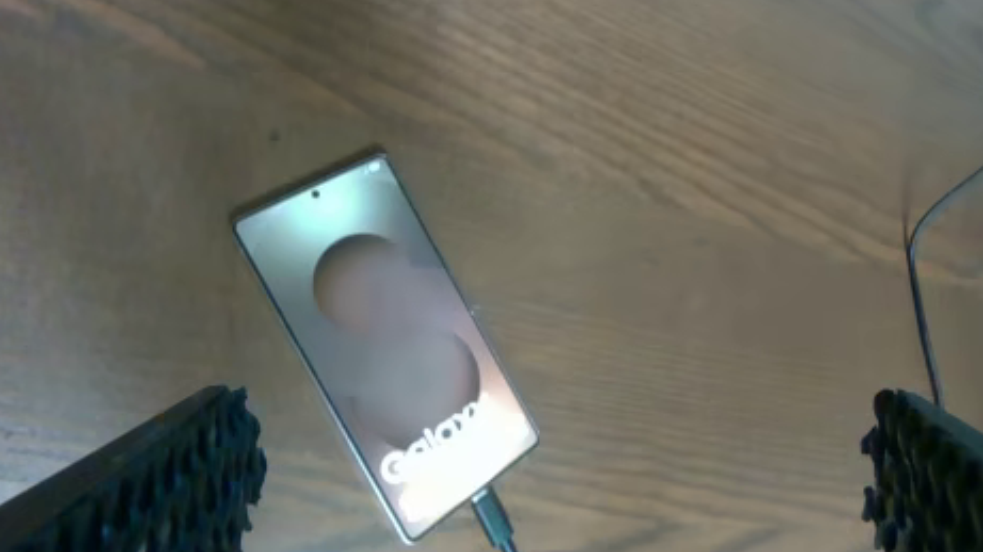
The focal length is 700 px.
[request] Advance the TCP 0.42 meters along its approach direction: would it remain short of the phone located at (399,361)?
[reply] No
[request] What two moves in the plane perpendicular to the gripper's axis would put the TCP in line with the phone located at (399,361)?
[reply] Left by 3.2 inches / down by 5.5 inches
